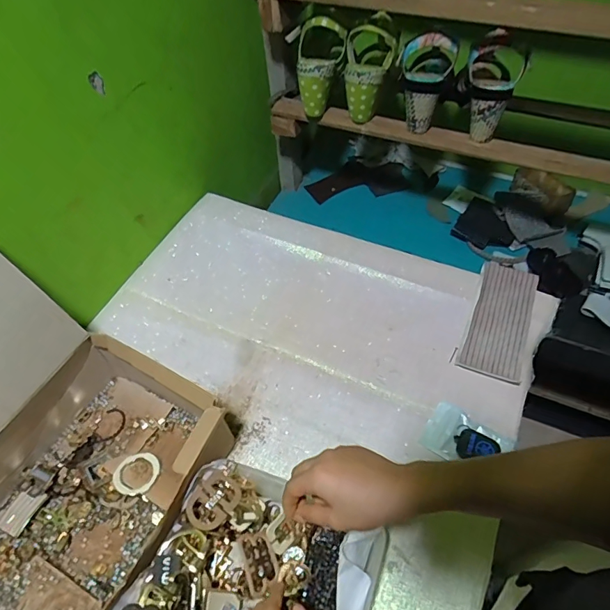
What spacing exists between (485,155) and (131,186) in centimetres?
54.1

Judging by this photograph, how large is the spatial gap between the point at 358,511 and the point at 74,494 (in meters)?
0.340

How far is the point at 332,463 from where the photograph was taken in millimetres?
380

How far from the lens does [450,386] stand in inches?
22.92

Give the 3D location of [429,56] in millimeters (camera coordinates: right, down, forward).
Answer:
(204, -407, 714)

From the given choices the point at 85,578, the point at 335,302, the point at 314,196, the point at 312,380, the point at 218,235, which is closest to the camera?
the point at 85,578

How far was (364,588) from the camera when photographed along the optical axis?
15.58 inches

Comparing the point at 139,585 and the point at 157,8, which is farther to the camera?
the point at 157,8

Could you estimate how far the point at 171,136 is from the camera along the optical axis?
2.312 ft

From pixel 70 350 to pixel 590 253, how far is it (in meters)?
0.893

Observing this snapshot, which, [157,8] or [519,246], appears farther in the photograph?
[519,246]

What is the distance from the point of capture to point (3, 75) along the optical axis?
438 millimetres

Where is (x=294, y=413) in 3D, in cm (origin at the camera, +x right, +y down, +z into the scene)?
(-1.3, 14.1, 56.2)

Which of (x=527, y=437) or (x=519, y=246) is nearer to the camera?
(x=519, y=246)

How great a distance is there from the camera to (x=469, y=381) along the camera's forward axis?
1.917 ft

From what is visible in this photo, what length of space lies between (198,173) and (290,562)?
25.07 inches

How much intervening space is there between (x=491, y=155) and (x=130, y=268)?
58.9cm

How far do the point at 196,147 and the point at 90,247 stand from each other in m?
0.278

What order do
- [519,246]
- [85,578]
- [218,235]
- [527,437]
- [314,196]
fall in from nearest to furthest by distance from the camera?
1. [85,578]
2. [218,235]
3. [519,246]
4. [314,196]
5. [527,437]

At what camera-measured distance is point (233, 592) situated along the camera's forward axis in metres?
0.412

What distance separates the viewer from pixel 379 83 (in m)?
0.669

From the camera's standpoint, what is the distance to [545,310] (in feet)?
2.029

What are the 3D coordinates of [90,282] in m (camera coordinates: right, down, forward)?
(-0.305, -0.032, 0.619)
